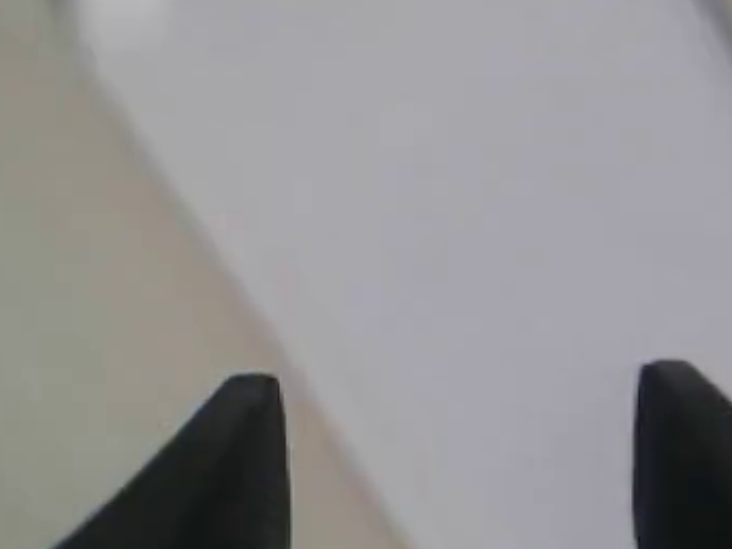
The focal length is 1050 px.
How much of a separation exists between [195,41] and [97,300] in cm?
6.6

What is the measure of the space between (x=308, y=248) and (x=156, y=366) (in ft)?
0.156

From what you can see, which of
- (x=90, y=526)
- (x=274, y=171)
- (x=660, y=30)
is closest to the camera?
(x=90, y=526)

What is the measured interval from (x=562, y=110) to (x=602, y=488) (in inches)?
3.36

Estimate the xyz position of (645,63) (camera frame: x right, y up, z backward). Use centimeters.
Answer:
(6.1, 4.6, -22.3)

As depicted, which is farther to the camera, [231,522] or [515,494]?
[515,494]

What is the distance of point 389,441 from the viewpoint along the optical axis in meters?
0.249

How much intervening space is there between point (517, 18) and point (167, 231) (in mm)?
96

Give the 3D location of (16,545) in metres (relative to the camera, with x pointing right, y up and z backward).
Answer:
(-0.085, -0.065, -0.277)

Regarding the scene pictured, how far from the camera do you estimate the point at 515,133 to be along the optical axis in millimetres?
231

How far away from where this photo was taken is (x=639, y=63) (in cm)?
22.3

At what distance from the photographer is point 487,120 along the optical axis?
232mm

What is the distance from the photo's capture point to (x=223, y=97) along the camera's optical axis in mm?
243

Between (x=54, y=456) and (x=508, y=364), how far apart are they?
0.373ft

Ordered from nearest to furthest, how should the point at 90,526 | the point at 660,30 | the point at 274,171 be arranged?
the point at 90,526 → the point at 660,30 → the point at 274,171

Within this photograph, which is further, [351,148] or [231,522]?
[351,148]

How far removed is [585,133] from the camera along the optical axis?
22.8 centimetres

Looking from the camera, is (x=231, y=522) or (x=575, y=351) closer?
(x=231, y=522)

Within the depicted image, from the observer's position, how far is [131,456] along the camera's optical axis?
0.265 metres

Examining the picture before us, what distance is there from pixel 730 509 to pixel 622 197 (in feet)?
0.485

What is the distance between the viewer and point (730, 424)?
10.0 centimetres

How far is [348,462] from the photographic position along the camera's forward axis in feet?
0.831

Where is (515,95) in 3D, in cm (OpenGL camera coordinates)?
(3.3, 4.0, -22.9)
